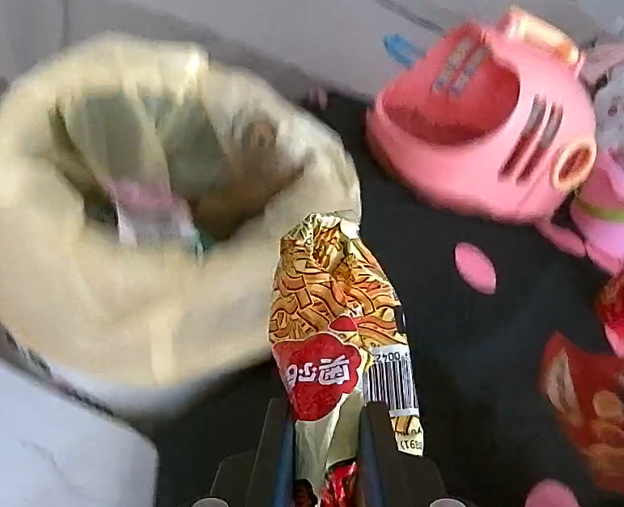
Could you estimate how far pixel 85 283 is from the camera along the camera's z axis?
0.21m

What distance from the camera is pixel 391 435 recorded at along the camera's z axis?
0.10 m

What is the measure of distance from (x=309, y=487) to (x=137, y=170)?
1.110ft

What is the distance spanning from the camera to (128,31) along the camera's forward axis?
28.30 inches

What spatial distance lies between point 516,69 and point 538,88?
0.02 meters

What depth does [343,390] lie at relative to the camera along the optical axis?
0.367 ft

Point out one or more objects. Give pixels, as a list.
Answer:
- yellow bag [153,234]

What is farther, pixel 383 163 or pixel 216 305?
pixel 383 163

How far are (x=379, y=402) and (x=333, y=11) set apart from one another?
96.6 centimetres

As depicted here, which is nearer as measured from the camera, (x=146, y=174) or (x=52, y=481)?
(x=52, y=481)

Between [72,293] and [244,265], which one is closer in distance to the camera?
[72,293]

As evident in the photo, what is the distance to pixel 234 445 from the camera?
0.24 metres

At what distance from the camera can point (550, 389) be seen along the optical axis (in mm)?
308

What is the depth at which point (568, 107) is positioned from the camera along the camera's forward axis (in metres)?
0.37

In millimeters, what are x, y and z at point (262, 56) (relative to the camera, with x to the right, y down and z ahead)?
(-74, -296, 701)

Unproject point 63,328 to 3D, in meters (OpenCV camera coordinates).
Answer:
(-0.119, 0.035, 0.215)

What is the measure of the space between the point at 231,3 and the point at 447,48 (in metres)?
0.50

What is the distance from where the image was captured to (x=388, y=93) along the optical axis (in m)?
0.45
